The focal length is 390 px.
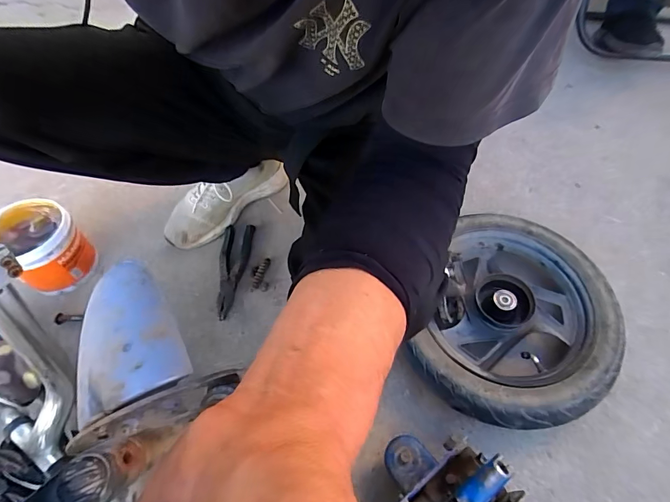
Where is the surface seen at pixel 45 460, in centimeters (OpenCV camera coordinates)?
(-32.6, 23.7, 47.3)

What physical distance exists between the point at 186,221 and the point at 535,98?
2.012 ft

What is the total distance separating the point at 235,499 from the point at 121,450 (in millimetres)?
171

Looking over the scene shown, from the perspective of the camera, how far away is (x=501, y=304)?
57.5 centimetres

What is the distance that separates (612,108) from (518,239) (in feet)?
2.097

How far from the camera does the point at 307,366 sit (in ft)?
0.502

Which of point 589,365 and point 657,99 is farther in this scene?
point 657,99

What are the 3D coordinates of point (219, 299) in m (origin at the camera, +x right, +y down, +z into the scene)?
(-0.191, 0.082, 0.673)

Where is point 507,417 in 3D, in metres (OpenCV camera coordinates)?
(0.224, 0.216, 0.485)

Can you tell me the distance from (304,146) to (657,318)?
2.019 feet

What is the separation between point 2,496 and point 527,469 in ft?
1.978

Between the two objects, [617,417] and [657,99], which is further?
[657,99]

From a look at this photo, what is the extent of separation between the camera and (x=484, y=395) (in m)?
0.494

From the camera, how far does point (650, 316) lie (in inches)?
23.36

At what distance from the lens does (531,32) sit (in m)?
0.213

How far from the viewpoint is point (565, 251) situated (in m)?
0.602

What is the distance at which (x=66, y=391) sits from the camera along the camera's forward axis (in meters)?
0.469

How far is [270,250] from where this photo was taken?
0.738 metres

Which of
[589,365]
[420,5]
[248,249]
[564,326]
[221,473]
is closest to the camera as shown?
[221,473]

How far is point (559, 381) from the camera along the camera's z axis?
1.636ft

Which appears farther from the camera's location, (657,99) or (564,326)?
(657,99)

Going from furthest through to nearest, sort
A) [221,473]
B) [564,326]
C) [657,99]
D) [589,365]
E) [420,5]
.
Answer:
[657,99], [564,326], [589,365], [420,5], [221,473]

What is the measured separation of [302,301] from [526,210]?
677 mm
